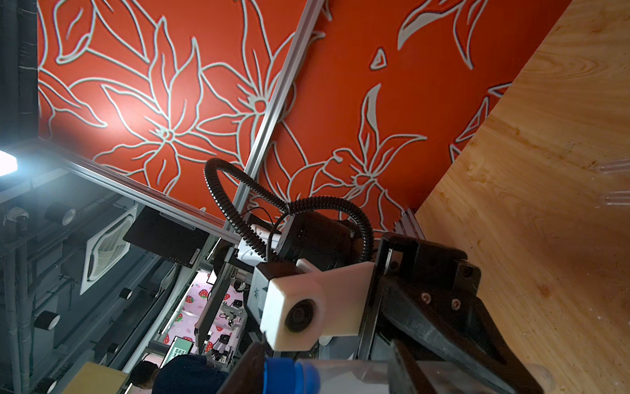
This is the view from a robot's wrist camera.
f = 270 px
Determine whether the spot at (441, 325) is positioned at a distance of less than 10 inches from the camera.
Yes.
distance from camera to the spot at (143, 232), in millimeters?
1029 millimeters.
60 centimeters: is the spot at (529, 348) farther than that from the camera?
No.
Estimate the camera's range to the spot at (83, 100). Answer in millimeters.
711 millimeters.
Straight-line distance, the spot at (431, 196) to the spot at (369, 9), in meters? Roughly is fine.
0.39 meters.
